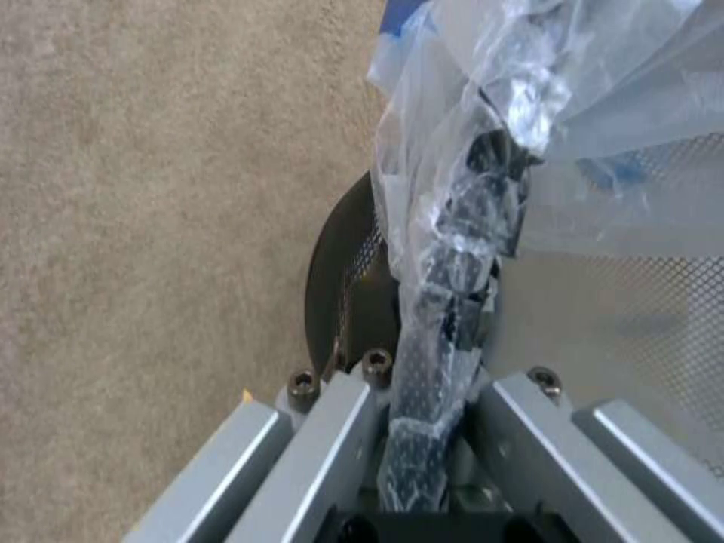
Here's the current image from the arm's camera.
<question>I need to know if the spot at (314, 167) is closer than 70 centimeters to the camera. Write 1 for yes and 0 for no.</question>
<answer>1</answer>
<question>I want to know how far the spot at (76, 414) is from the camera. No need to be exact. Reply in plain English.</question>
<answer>Somewhere near 32 centimeters.</answer>
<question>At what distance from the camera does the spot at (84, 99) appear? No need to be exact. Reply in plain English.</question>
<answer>Around 34 centimeters.</answer>
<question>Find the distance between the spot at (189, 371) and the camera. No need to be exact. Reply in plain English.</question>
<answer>About 35 centimeters.</answer>
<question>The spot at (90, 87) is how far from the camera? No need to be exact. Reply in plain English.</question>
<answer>It's about 34 centimeters away.</answer>
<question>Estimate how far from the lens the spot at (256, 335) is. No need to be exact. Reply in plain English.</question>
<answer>It's 36 centimeters away.</answer>
